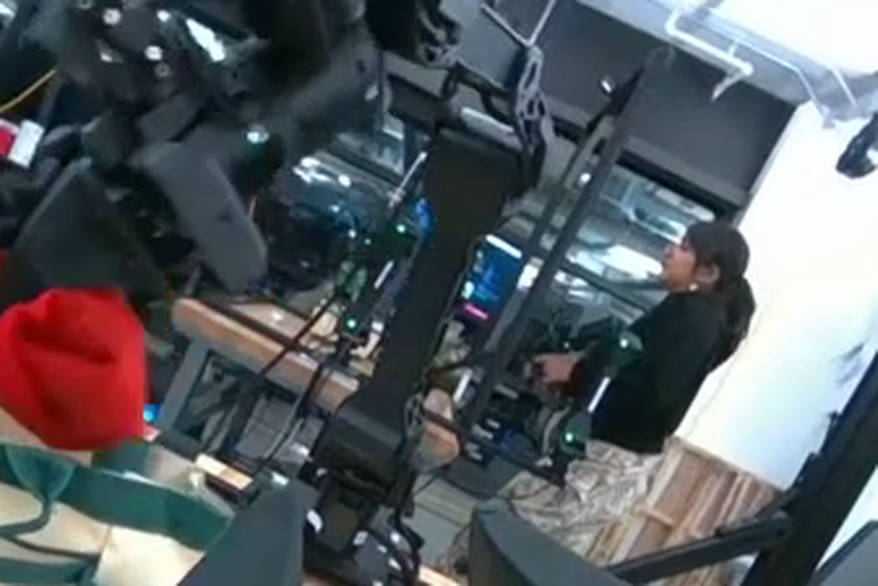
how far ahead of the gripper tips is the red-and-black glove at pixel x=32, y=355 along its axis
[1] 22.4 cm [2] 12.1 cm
1
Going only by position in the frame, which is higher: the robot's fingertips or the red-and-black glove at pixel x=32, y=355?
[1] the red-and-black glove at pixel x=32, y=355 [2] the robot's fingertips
1
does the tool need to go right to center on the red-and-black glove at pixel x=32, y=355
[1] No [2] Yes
1
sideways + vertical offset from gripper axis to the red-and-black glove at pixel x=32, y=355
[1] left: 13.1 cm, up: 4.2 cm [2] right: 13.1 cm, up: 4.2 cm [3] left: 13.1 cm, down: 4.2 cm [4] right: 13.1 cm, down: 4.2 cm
3
